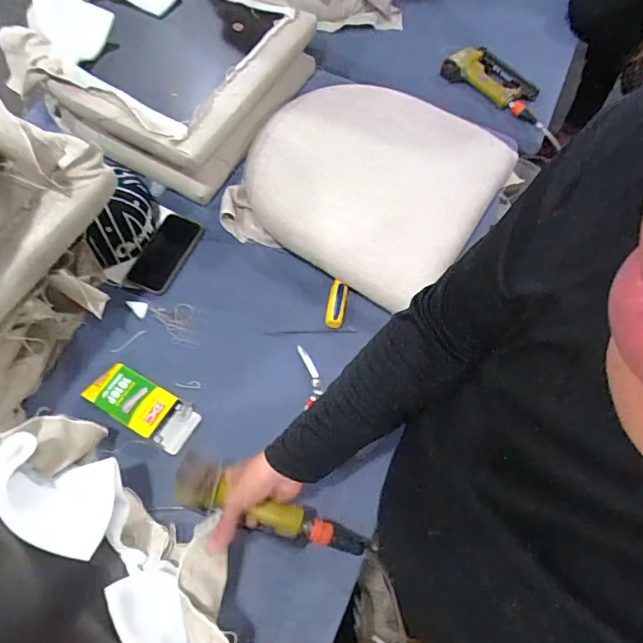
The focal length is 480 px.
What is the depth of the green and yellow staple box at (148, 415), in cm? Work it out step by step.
Edge pixels: (98, 377), (189, 438)
True span across the view: about 17.4 cm
Span in the image = sqrt((189 - 98)^2 + (438 - 377)^2) = 110 px
Distance from the camera = focal length * true span / span in the image = 480 * 17.4 / 110 = 75.9 cm
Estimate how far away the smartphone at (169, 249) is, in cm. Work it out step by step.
Edge pixels: (187, 219), (140, 289)
True span across the view: about 15.6 cm
Span in the image = sqrt((187 - 140)^2 + (289 - 219)^2) = 84 px
Distance from the camera = focal length * true span / span in the image = 480 * 15.6 / 84 = 89.1 cm
